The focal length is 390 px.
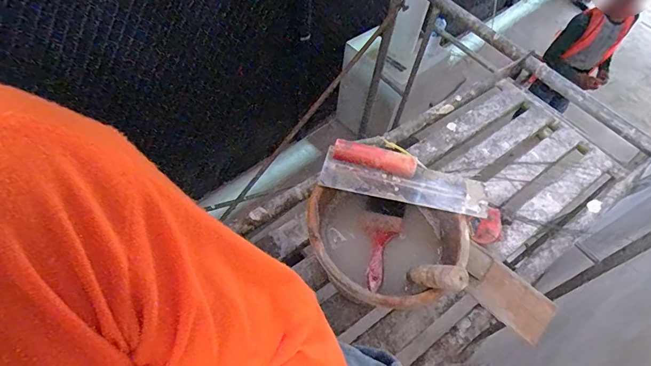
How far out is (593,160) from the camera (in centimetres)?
102.5

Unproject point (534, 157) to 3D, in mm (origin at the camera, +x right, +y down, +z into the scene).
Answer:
(551, -67, 1021)

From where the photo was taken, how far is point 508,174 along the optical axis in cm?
98.3

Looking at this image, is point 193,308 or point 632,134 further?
point 632,134

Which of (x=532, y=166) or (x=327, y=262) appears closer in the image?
(x=327, y=262)

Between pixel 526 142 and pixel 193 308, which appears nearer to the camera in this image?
pixel 193 308

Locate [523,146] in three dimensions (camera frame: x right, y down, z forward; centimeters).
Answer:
(53.1, -9.8, 104.0)

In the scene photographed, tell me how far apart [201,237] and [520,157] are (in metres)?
0.991

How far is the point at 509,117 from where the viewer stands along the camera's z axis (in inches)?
43.59

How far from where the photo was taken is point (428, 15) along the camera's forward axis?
2585 millimetres

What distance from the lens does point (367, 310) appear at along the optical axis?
2.594ft

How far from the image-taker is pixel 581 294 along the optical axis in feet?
4.961

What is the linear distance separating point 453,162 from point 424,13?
1839 mm

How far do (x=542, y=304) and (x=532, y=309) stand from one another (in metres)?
0.033

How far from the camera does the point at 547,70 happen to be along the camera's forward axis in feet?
4.021

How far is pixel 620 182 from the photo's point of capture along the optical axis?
99.4 cm

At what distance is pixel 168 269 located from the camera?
0.611 ft

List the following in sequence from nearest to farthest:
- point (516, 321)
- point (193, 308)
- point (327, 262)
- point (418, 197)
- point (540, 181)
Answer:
point (193, 308) < point (327, 262) < point (418, 197) < point (516, 321) < point (540, 181)

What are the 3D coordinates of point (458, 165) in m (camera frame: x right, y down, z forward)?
(0.342, -0.045, 0.994)

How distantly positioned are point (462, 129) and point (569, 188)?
299mm

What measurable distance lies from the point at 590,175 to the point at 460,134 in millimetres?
343

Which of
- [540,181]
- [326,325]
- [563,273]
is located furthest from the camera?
[563,273]

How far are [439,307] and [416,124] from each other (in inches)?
19.45
